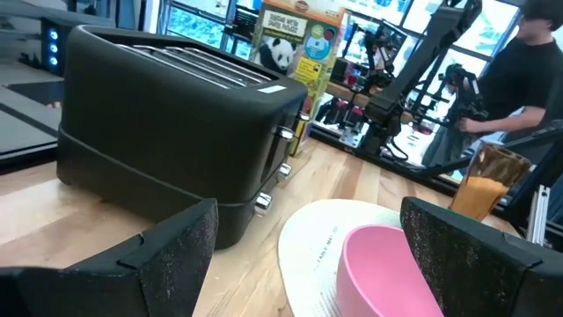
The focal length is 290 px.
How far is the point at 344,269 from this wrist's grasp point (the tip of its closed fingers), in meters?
0.151

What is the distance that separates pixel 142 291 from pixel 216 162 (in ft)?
0.657

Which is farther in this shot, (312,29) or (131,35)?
(312,29)

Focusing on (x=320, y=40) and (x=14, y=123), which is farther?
(x=14, y=123)

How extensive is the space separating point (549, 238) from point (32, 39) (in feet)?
12.114

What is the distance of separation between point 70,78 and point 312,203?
34.7cm

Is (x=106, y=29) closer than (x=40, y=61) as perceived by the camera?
Yes

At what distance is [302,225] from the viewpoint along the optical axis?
39.8cm

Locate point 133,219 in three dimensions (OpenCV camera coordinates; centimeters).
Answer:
(-16.5, 6.4, 30.9)

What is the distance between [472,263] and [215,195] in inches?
9.02

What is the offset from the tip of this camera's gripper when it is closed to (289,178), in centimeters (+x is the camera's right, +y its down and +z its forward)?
(0.0, 1.2, 40.7)

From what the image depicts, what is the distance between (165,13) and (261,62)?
12.405 feet

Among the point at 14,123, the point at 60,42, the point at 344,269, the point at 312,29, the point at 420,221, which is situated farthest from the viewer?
the point at 60,42

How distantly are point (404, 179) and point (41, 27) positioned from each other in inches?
128.40

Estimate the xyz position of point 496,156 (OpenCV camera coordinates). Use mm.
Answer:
(398, -9, 529)

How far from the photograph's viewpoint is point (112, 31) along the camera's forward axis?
1.020 ft

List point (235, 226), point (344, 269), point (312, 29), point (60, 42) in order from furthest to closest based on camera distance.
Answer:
point (60, 42) > point (312, 29) > point (235, 226) > point (344, 269)

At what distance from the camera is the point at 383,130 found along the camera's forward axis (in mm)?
723

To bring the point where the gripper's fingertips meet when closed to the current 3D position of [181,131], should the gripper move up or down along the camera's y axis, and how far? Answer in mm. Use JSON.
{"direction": "up", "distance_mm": 45}

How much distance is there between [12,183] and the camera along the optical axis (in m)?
0.300

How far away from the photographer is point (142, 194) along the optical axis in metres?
0.287

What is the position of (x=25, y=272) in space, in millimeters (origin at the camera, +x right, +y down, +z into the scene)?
(-33, 14, 36)

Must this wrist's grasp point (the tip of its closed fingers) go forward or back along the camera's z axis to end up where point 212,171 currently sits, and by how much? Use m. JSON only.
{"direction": "forward", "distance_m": 0.151}

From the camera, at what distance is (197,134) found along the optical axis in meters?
0.250

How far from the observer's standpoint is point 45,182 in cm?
31.6

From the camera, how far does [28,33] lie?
252.9 centimetres

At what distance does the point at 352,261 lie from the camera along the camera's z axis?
299 millimetres
